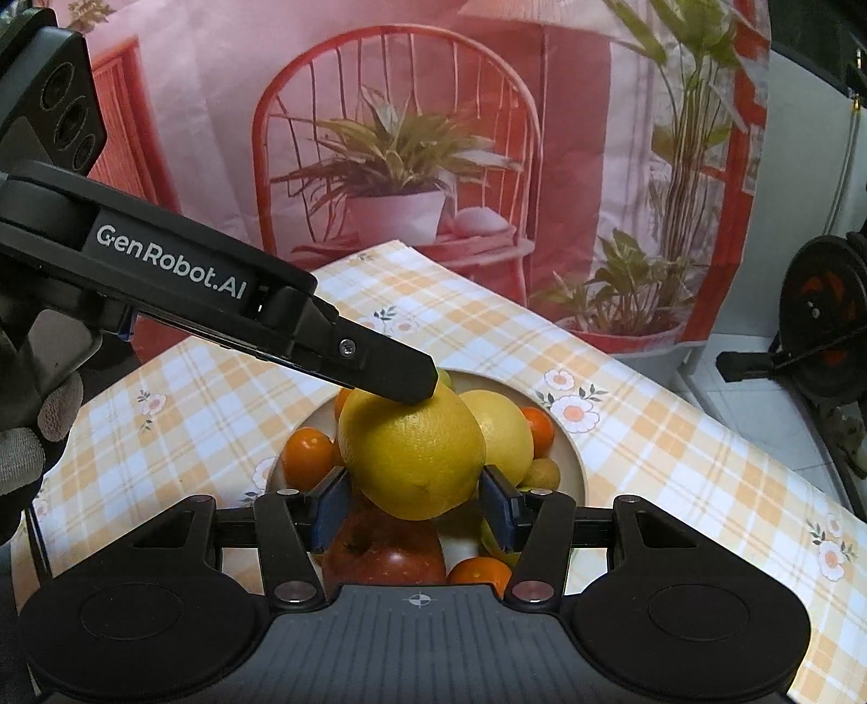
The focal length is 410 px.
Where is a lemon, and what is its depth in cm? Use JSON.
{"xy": [416, 460], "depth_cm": 12.3}
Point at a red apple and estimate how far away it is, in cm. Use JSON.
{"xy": [374, 548], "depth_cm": 16.8}
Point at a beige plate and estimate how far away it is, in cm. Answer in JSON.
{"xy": [459, 526], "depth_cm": 23.3}
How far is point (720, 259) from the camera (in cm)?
62.5
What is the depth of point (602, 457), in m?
0.267
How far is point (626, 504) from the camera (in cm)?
8.6
